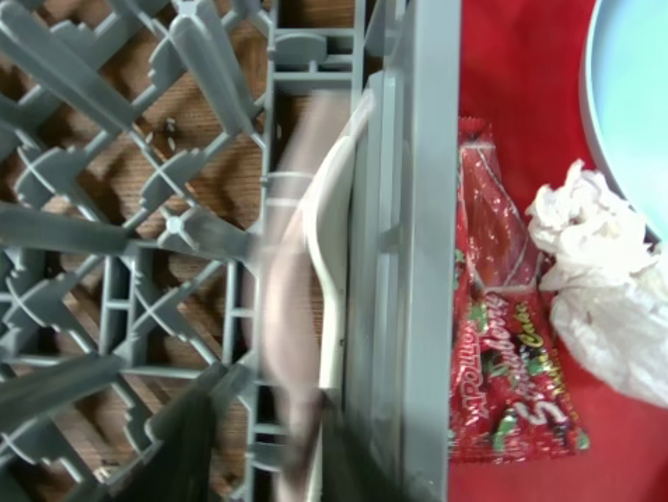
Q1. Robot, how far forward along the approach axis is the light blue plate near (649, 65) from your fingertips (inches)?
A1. 4.8 in.

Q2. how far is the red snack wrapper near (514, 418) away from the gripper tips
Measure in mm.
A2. 125 mm.

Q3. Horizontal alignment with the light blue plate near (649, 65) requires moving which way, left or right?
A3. Right.

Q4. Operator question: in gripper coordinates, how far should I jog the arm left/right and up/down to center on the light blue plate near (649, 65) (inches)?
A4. Right by 6.0 in and up by 2.4 in.

